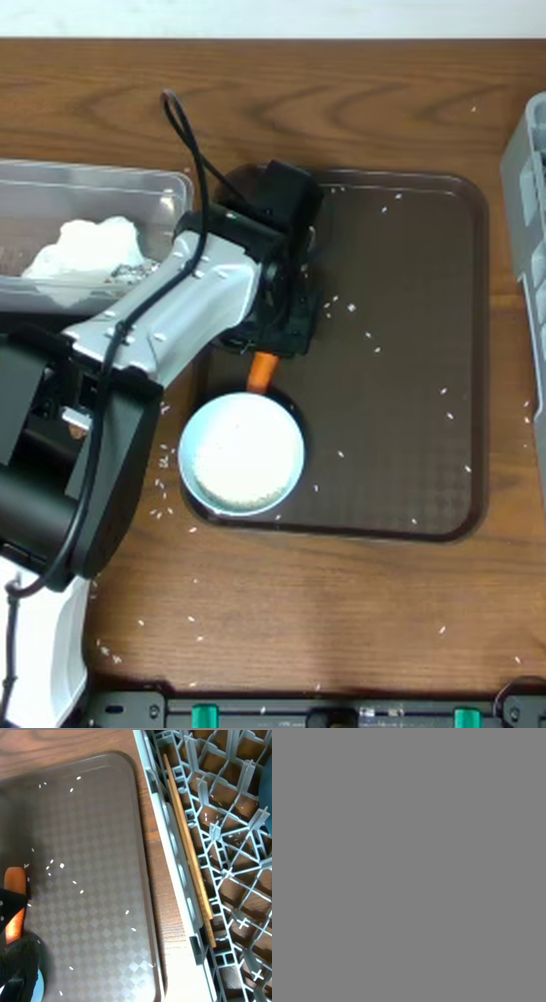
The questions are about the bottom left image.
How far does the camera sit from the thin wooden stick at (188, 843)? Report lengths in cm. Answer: Somewhere near 32.4 centimeters.
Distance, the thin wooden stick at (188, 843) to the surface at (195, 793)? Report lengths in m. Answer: Close to 0.081 meters.
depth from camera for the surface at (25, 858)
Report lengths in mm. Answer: Maybe 432 millimeters.
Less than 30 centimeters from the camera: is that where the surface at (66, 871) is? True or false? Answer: False
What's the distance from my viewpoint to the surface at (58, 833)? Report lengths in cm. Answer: Roughly 41.6 centimeters.
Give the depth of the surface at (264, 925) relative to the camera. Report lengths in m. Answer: Looks like 0.291 meters.
